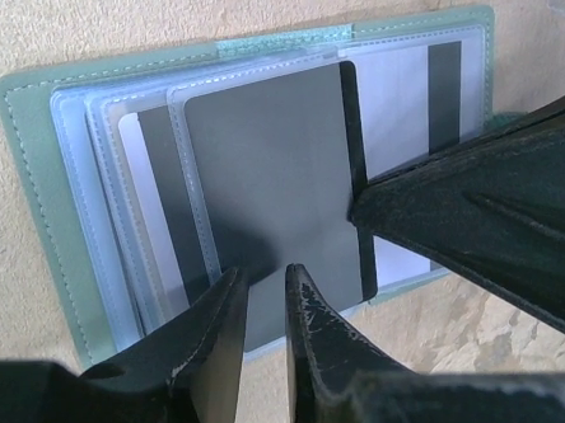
distance camera to the spot at pixel <76, 174>: 135 millimetres
Euclidean the spot at pixel <43, 330>–the spot at pixel <337, 74>: 118 millimetres
further back: the spot at pixel <41, 47> or the spot at pixel <43, 330>: The spot at pixel <43, 330>
